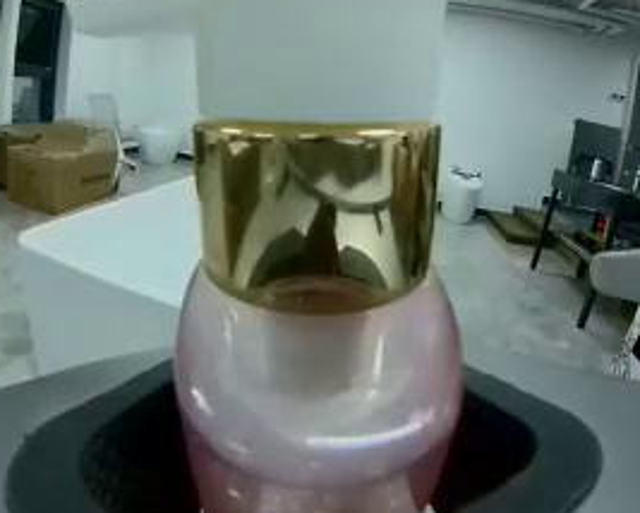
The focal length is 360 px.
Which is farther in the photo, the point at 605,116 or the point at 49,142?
the point at 605,116

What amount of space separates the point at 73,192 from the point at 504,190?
4686 mm

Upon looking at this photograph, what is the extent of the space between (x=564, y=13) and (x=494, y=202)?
2416 millimetres

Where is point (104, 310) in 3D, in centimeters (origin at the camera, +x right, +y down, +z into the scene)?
(-54.1, 15.7, 85.0)

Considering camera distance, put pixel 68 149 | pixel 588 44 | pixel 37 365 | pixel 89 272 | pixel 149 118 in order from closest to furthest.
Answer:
pixel 89 272, pixel 37 365, pixel 68 149, pixel 588 44, pixel 149 118

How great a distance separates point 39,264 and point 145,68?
16.669 ft

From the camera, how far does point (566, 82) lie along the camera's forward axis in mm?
3589

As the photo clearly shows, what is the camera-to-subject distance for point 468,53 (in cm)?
374.3

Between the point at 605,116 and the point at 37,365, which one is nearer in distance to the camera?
the point at 37,365

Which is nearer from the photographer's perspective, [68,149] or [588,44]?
[68,149]

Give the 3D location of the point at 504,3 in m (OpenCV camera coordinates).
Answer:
(2.081, -2.645, 3.040)

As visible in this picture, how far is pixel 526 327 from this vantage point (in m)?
2.039

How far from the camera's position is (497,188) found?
4264 mm

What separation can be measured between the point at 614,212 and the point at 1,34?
555.7 centimetres

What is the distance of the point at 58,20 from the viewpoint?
3109 millimetres

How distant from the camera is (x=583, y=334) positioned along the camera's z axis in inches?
78.20

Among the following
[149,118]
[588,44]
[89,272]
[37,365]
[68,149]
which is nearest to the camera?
[89,272]

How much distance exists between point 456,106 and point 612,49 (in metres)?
2.223

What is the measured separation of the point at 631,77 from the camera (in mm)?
3347

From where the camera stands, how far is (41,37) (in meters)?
3.011

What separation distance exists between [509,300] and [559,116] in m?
2.963

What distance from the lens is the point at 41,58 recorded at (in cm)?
313.7

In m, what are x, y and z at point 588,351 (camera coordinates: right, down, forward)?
(1.511, 0.606, 1.836)
